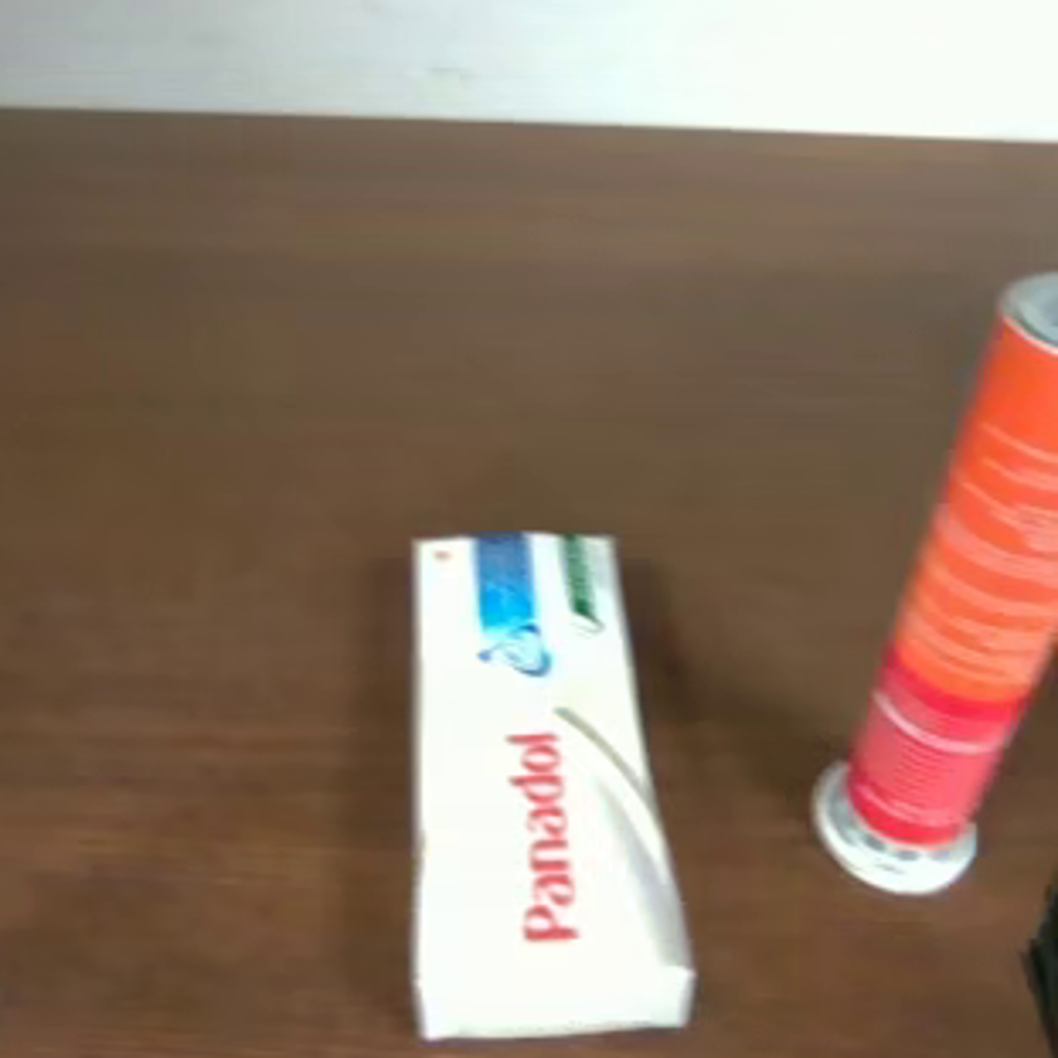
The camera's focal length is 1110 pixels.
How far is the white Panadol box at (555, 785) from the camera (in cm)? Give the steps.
Physical span ≈ 4.8 cm
Edge pixels: (416, 785), (648, 785)
Span in pixels = 648 - 416 = 232 px
Depth = focal length · physical span / span in pixels = 1110 · 4.8 / 232 = 23.0 cm
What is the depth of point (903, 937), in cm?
23.6
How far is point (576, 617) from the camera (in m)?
0.268
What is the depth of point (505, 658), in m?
0.257
